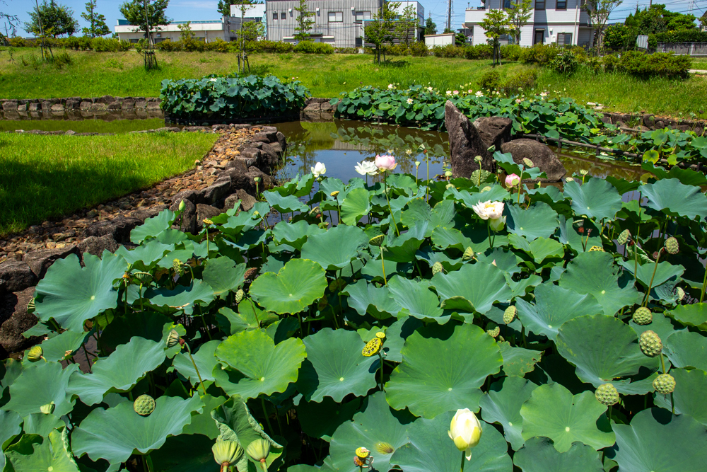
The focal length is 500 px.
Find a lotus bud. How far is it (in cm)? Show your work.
Position in the image: (465, 431)
Edges: (463, 409), (467, 460)
Size in the image = √((467 - 463)² + (460 - 409)²) = 51 px
Actual size ≈ 12.7 cm
Depth = focal length · actual size / size in the image = 500 · 12.7 / 51 = 124.5 cm
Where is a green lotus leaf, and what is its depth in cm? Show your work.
Position in the image: (131, 429)
Edges: (71, 447), (203, 405)
Size in the image = √((203 - 71)² + (447 - 405)²) = 139 px
Actual size ≈ 42.1 cm
Depth = focal length · actual size / size in the image = 500 · 42.1 / 139 = 151.4 cm
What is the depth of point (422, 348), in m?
1.646
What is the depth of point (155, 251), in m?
2.147
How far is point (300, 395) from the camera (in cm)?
167.6
